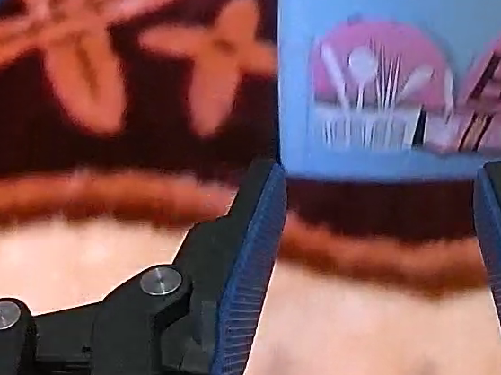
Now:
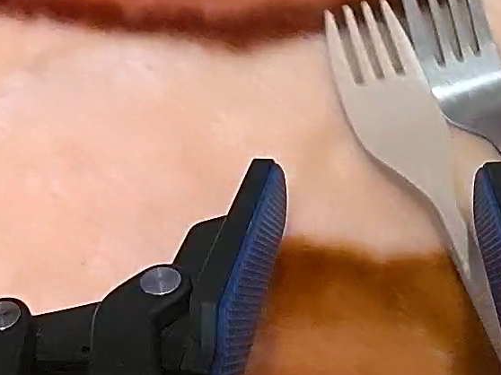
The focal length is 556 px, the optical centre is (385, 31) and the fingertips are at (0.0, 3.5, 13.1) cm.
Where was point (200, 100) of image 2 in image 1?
[405, 335]
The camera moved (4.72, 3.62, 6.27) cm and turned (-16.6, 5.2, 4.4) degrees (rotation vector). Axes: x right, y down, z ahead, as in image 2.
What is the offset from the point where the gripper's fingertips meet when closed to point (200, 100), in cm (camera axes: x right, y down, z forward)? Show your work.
Same point in image 1: (405, 335)
Lens distortion: too large to triangulate
Depth by eye ≈ 14.5 cm
Right of the camera ≈ -5.0 cm
Down from the camera ≈ 1.9 cm
From the fingertips = (right, down, depth) − fingertips = (-5.0, 1.9, 14.5) − (0.0, 3.5, 13.1) = (-5.0, -1.6, 1.4) cm
Between the fingers? no
